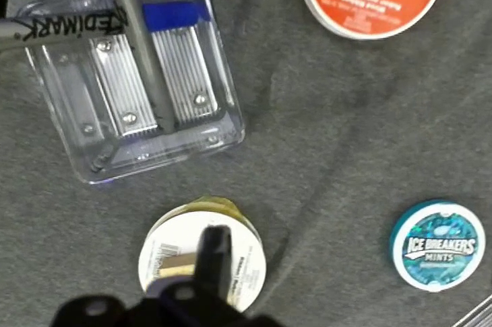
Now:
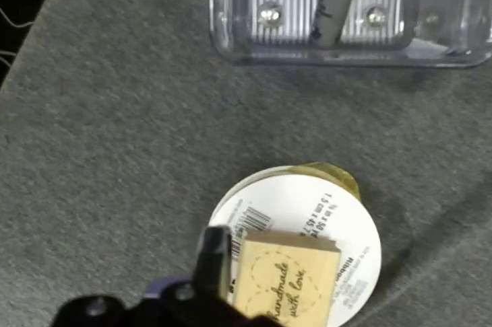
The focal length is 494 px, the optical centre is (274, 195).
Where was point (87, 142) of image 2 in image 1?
[41, 228]
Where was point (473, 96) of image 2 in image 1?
[295, 122]
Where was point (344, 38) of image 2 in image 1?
[183, 120]
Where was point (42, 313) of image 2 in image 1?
out of view
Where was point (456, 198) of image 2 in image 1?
[309, 193]
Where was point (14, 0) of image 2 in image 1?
out of view
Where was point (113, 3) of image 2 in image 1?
[27, 134]
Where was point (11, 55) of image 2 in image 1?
out of view
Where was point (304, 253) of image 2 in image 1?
hidden
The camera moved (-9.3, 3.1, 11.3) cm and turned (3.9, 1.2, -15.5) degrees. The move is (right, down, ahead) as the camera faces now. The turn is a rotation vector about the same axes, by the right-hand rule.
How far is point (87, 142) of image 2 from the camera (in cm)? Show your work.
Same point in image 1: (41, 228)
Lens distortion: small
With the camera's turn undone = (41, 228) rotated by (-3.9, -1.2, 15.5) degrees = (23, 196)
Shift in x = 23 - 87 = -64 px
Pixels from centre = 23 - 274 = -251 px
Depth = (focal length · move right - pixels from centre · move ahead) / shift = (494 · (-9.3) - (-251) · 11.3) / (-64) = (-4594.2 - (-2836.3)) / (-64) = -1757.9 / (-64) = 27.5 cm
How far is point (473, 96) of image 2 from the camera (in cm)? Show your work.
Same point in image 1: (295, 122)
Lens distortion: small
With the camera's turn undone = (295, 122) rotated by (-3.9, -1.2, 15.5) degrees = (299, 163)
Shift in x = 299 - 473 = -174 px
Pixels from centre = 299 - 274 = 25 px
Depth = (focal length · move right - pixels from centre · move ahead) / shift = (494 · (-9.3) - 25 · 11.3) / (-174) = (-4594.2 - 282.5) / (-174) = -4876.7 / (-174) = 28.0 cm
